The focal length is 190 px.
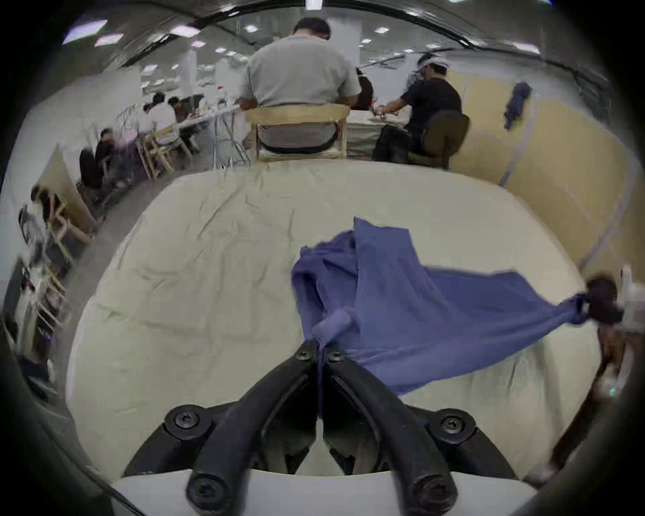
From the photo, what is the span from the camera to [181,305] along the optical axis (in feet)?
0.996

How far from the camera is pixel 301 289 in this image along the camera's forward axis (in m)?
0.300

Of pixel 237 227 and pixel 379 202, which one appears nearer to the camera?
pixel 237 227

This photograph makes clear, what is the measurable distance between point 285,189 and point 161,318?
481 mm

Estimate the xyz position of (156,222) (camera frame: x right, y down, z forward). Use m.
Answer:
(-0.557, -0.121, 0.474)

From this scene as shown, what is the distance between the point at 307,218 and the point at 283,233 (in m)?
0.075

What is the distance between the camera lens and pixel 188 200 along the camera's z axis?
0.546 metres

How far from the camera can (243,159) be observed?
1.466 meters

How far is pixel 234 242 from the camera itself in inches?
16.23

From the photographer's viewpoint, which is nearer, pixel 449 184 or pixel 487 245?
pixel 487 245

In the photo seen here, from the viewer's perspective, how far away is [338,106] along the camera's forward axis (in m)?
0.710

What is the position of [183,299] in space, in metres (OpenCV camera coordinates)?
(-0.279, 0.082, 0.312)

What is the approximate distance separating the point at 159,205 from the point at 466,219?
43.44 inches

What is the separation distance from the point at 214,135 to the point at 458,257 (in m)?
1.782

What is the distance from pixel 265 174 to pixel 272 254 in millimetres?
410

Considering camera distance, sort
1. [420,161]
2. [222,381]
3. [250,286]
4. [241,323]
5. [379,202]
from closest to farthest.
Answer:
[222,381]
[241,323]
[250,286]
[379,202]
[420,161]

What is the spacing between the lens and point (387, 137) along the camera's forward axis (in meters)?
1.342

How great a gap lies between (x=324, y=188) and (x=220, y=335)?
489mm

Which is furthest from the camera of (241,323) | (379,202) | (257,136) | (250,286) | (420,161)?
(420,161)

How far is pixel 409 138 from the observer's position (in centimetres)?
110.3

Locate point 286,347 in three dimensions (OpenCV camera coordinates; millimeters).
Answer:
(-55, 135, 269)

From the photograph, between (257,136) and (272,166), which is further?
(257,136)

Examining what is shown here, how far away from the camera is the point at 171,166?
1913 millimetres
